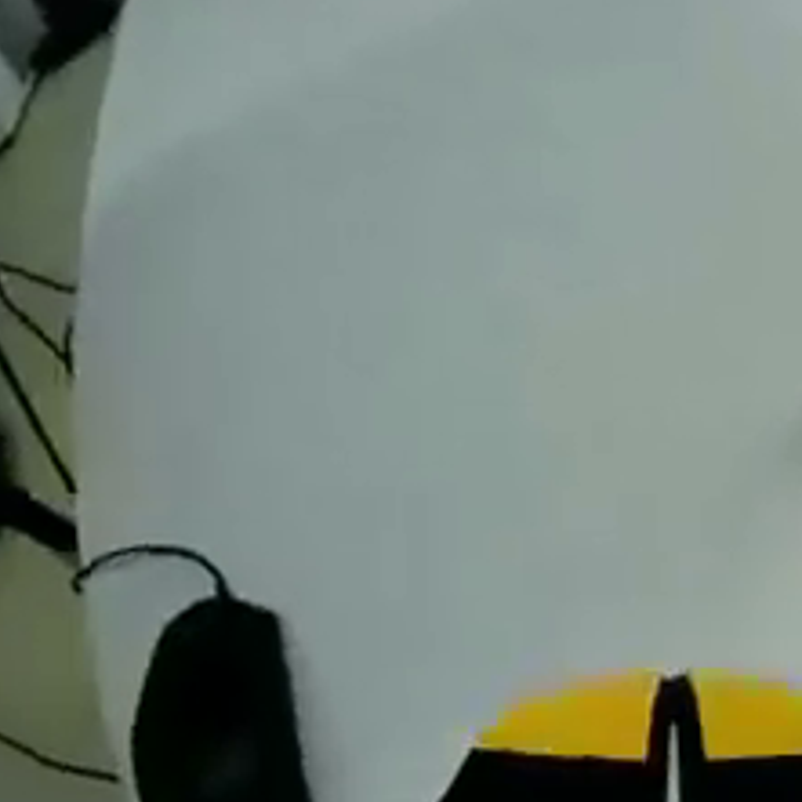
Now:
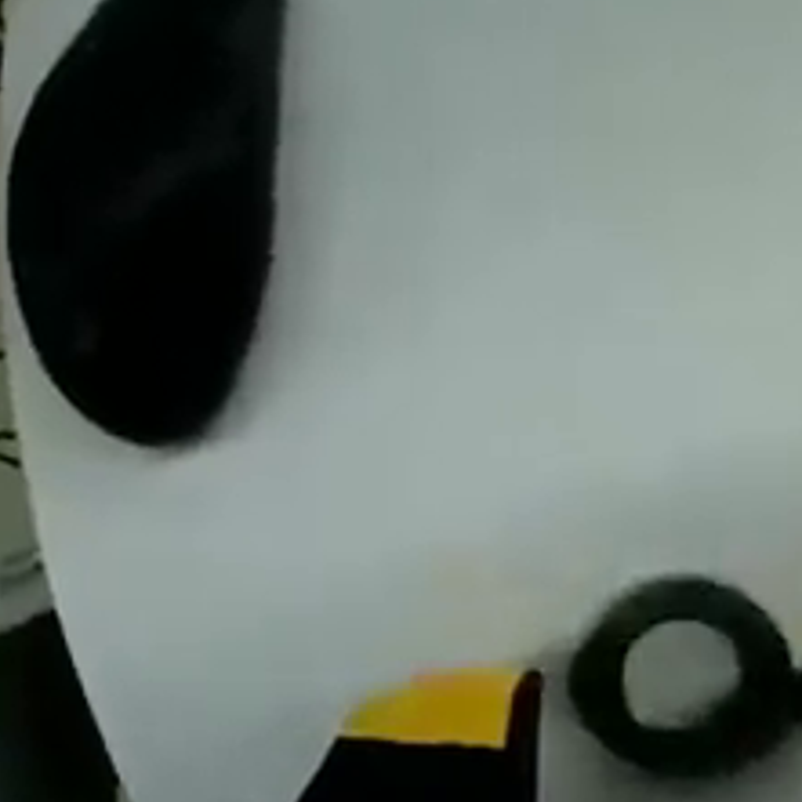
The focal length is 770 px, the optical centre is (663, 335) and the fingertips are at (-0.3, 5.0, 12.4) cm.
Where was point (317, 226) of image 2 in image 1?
[335, 797]
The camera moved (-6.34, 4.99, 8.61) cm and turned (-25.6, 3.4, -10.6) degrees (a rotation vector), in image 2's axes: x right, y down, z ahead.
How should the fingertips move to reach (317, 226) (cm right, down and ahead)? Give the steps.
Same point in image 1: (335, 797)
Lens distortion: too large to triangulate
Estimated depth: about 13.8 cm
Right of the camera: about -6.7 cm
Down from the camera: about -2.1 cm
Offset = (right, down, depth) - fingertips = (-6.7, -2.1, 13.8) - (-0.3, 5.0, 12.4) = (-6.4, -7.1, 1.4) cm
Would closing now pinch that exact spot? no
